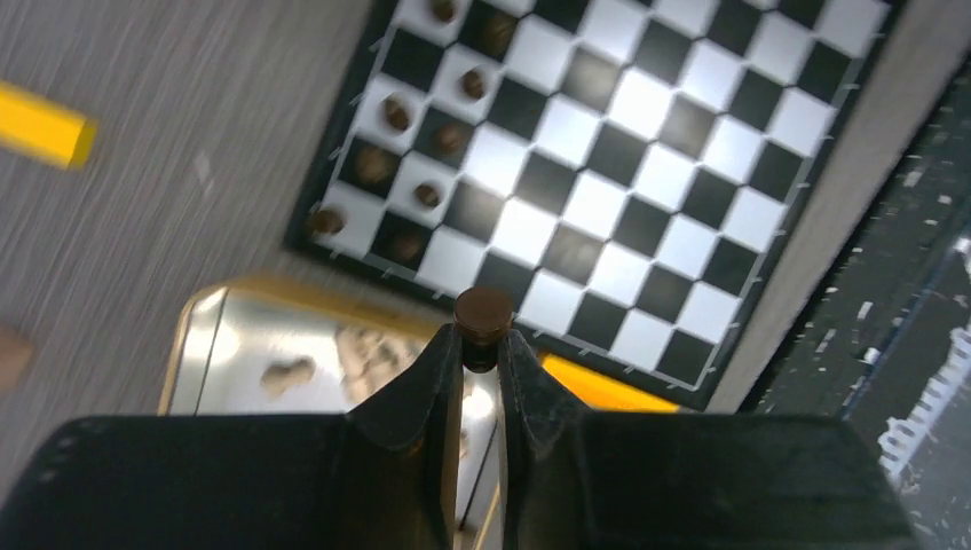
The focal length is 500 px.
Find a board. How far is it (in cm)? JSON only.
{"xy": [622, 178], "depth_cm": 29.2}
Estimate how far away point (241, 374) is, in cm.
30.0
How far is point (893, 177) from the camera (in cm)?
32.6
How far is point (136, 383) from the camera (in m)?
0.301
